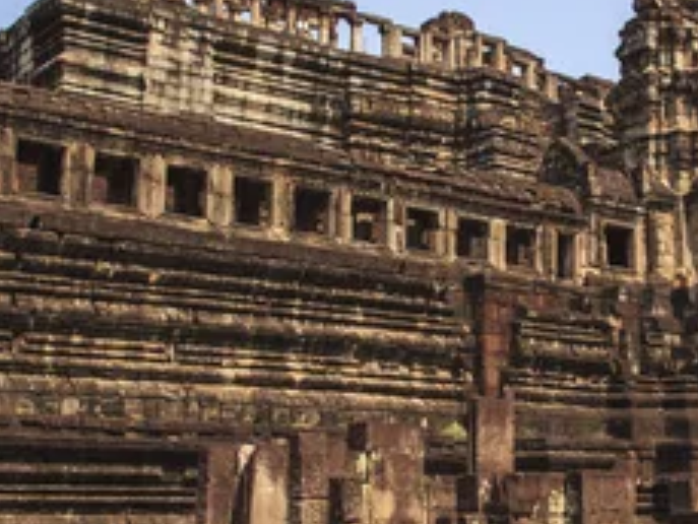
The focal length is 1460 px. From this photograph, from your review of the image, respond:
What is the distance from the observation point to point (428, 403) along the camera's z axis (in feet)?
78.3

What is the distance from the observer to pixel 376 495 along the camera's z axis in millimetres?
13776

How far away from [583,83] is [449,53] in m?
5.08

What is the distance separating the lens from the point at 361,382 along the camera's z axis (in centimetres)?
2317

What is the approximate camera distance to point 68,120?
22.7m

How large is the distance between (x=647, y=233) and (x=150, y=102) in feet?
35.1

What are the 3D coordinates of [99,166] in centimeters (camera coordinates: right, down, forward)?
(-396, -153, 2356)

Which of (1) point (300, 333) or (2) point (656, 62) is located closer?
(1) point (300, 333)

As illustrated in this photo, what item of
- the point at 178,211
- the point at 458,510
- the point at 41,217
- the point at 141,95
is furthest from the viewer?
the point at 141,95

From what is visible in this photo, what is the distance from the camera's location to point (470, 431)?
16609mm

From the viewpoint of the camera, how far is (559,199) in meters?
28.4

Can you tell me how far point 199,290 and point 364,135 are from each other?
1260cm

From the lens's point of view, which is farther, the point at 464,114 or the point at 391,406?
the point at 464,114

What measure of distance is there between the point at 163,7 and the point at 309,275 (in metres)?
10.8

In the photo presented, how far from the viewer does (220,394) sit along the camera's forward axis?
21.5m

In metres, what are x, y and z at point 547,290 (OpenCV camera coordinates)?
(3.60, 0.53, 26.43)

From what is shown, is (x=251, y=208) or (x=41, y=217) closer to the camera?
(x=41, y=217)

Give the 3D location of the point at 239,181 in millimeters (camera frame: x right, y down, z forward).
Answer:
(-1798, -1331, 24295)

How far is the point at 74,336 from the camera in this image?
20.5 meters

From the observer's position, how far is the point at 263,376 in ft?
72.7

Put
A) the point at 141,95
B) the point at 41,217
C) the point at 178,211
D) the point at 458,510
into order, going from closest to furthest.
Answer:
the point at 458,510, the point at 41,217, the point at 178,211, the point at 141,95

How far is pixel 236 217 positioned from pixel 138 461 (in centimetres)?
692

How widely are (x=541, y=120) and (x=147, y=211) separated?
54.5ft
